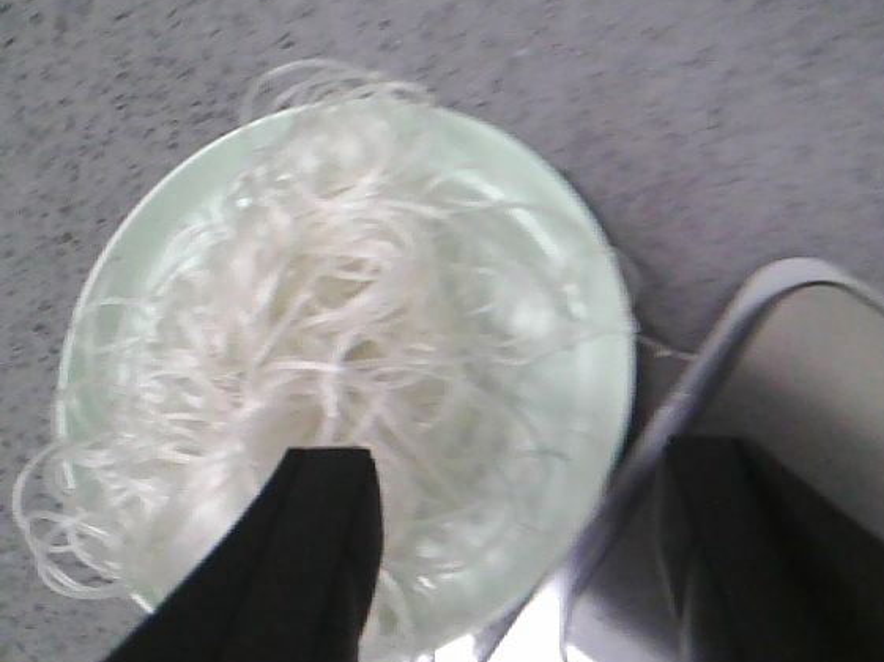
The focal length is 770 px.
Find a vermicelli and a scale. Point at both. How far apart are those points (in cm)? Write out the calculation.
Vermicelli: at (347, 323), depth ≈ 21.2 cm
Scale: at (851, 401), depth ≈ 23.3 cm
Offset in the image plane ≈ 14.8 cm
Depth offset = 23.3 − 21.2 = 2.1 cm
Straight-line distance = √(offset in the image plane² + depth offset²) = √(14.8² + 2.1²) = 14.9 cm
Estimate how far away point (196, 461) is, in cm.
20.5
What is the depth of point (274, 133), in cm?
26.7
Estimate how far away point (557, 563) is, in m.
0.240
